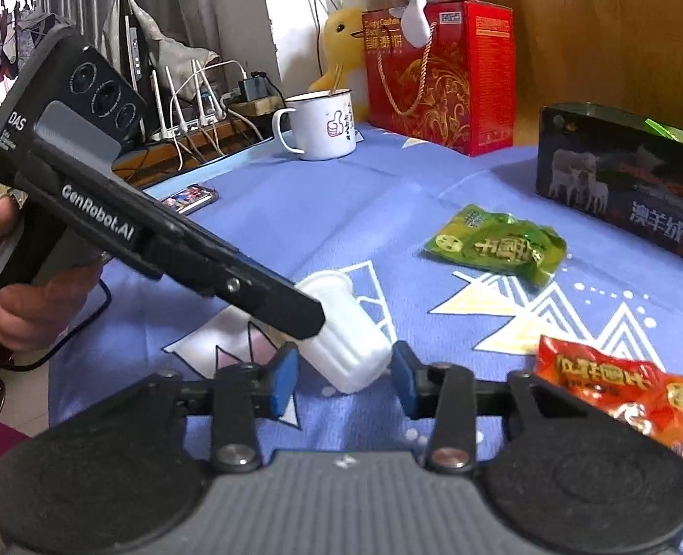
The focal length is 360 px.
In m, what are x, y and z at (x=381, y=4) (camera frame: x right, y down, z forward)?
(0.067, -0.463, 0.489)

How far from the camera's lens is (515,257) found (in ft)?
0.663

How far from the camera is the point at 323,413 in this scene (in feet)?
0.486

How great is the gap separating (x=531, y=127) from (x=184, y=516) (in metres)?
0.537

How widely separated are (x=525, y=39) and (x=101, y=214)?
0.514m

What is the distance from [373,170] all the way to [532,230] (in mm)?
201

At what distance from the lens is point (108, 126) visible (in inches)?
6.49

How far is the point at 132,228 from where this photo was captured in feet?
0.340

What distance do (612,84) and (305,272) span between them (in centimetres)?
41.8

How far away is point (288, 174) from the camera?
16.22 inches

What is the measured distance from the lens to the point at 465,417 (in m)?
0.071

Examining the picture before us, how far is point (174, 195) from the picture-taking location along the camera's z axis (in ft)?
1.350

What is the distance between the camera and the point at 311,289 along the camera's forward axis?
15.7 cm

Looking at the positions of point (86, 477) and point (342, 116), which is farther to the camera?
point (342, 116)

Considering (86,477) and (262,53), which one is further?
(262,53)

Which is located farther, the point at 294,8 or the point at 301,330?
the point at 294,8

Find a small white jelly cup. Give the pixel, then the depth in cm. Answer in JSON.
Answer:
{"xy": [348, 336], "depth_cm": 14.6}

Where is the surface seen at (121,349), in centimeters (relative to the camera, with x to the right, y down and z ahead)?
(-14.3, 4.8, 20.3)
